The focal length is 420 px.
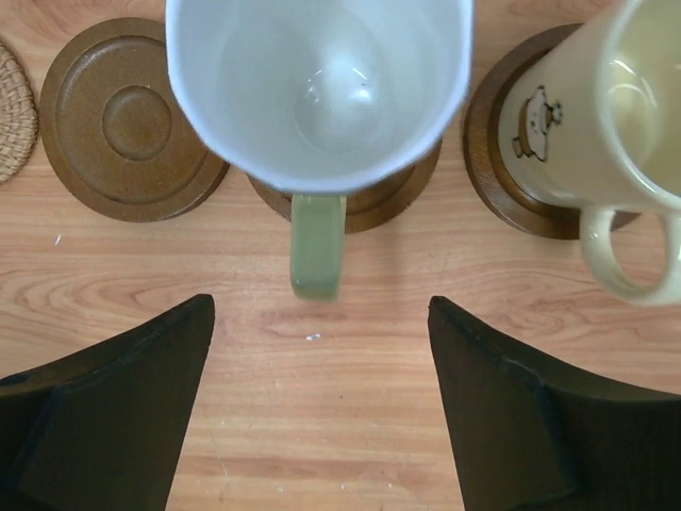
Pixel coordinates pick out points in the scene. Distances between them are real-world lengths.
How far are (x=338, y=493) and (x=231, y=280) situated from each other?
149 mm

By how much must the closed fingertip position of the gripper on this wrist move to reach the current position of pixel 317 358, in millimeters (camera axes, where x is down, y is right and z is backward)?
(43, -5, -99)

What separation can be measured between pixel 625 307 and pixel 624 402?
22.2cm

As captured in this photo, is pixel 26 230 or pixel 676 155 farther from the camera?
pixel 26 230

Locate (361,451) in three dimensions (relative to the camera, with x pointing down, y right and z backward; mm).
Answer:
(122, 15, -253)

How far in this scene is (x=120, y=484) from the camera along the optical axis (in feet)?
0.29

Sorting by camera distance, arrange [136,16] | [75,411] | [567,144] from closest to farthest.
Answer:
1. [75,411]
2. [567,144]
3. [136,16]

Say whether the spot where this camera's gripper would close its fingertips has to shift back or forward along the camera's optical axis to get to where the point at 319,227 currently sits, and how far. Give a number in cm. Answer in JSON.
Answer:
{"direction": "back", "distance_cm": 2.0}

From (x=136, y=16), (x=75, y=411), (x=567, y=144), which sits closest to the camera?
(x=75, y=411)

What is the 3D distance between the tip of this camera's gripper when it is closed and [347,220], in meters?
0.08

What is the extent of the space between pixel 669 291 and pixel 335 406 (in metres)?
0.18

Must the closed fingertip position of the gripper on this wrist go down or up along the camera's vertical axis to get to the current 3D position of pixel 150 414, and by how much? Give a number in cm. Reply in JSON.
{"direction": "down", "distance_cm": 2.0}

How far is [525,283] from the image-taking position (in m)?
0.23

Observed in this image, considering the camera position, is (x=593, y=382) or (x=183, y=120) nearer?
(x=593, y=382)

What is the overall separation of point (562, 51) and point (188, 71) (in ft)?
0.44

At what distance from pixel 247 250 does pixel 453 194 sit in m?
0.12

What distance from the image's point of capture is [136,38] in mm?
221

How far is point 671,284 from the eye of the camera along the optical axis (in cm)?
14.5

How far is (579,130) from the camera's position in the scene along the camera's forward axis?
13.7cm

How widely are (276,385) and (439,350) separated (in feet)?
0.47

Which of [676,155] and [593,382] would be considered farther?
[676,155]

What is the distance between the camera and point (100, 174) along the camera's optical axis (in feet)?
0.76

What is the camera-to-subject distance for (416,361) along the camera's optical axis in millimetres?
244

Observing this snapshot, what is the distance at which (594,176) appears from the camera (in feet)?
0.47

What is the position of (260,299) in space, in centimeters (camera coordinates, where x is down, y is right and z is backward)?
(2.8, -4.6, -24.5)

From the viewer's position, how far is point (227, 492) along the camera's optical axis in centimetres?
26.3

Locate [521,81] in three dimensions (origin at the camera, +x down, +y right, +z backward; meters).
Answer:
(-0.083, 0.090, -0.199)
